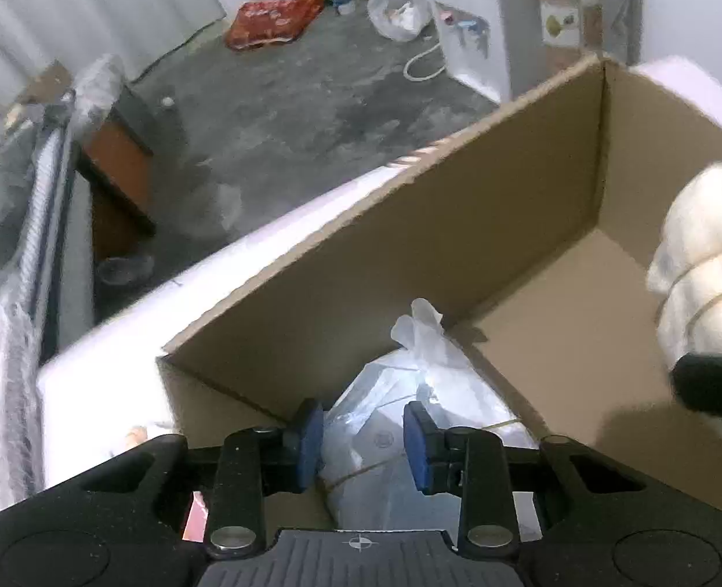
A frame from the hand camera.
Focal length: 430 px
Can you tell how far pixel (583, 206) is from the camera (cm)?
I'd say 21.6 centimetres.
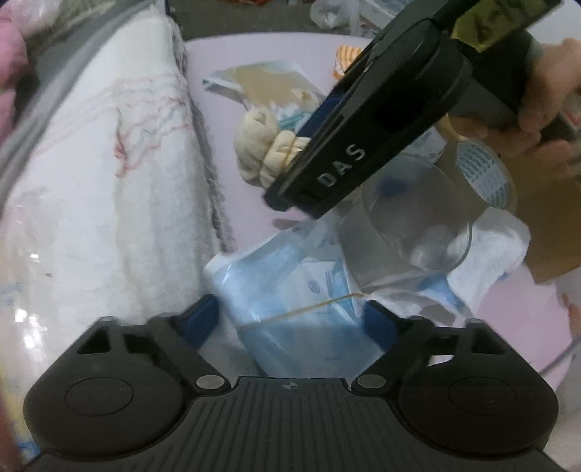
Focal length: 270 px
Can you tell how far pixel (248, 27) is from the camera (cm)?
I'd say 114.2 centimetres.
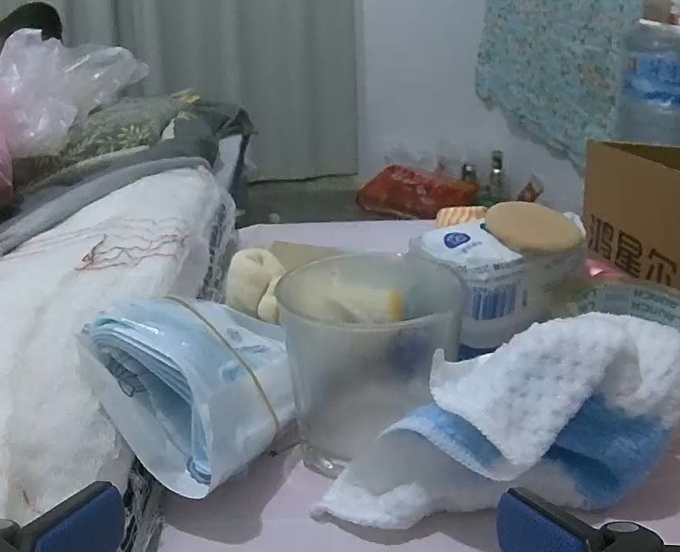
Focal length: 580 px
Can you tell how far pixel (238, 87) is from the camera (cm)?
I'd say 274.1 centimetres.
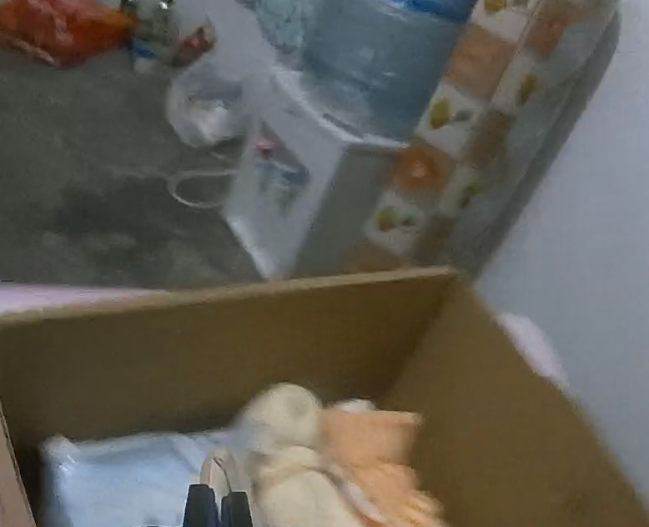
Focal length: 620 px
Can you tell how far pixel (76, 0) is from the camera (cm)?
I'd say 187.1 centimetres.
